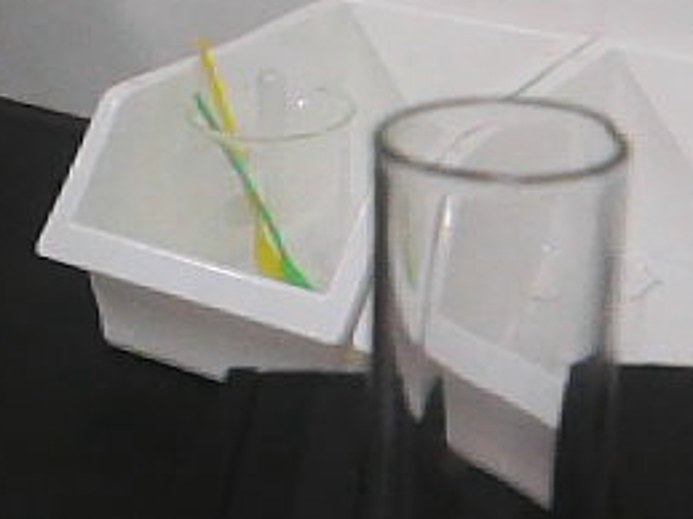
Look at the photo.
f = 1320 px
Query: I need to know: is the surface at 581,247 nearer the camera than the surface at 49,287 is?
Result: Yes.
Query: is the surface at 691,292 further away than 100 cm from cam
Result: No.
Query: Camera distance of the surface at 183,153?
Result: 61.1 cm.
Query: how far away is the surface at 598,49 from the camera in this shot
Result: 65.8 cm.
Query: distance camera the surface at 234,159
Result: 62.8 cm.
